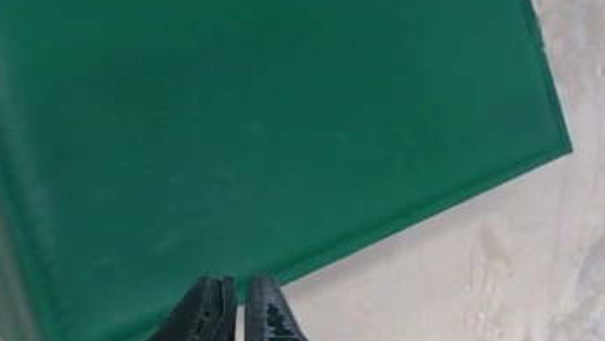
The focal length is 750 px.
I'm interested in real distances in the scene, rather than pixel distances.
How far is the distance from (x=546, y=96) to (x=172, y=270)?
180 millimetres

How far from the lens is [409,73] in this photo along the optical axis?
27.5 centimetres

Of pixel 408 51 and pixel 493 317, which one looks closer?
pixel 408 51

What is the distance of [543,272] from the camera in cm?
44.3

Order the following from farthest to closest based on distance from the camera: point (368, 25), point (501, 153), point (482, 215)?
point (482, 215)
point (501, 153)
point (368, 25)

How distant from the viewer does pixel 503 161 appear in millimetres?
299

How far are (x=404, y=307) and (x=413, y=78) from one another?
152 millimetres

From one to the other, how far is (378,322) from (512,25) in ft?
0.525

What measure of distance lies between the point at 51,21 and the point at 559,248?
0.343m

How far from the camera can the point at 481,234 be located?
41.7cm

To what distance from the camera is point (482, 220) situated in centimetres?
41.9

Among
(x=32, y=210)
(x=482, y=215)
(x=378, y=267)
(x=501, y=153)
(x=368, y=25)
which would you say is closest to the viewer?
(x=32, y=210)

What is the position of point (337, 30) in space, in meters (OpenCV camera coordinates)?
(0.012, -0.049, 0.259)

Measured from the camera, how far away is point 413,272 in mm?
390

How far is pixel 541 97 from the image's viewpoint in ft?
1.030

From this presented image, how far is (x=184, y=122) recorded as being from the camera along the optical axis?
22.7 cm

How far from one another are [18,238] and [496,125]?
0.186 metres

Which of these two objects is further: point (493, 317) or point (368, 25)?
point (493, 317)

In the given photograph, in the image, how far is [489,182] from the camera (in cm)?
29.5

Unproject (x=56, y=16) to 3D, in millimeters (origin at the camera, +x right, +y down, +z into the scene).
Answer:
(-70, -44, 209)

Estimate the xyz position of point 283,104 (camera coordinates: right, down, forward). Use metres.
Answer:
(-0.006, -0.022, 0.246)

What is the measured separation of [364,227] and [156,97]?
0.087m

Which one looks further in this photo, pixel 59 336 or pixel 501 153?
pixel 501 153
